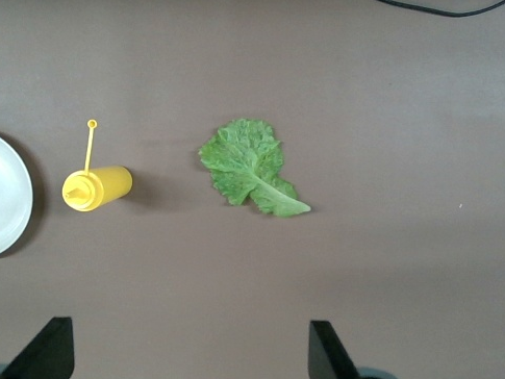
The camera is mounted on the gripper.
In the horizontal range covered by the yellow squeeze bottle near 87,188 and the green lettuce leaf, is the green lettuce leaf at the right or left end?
right
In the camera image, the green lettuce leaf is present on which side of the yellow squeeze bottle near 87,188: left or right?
right
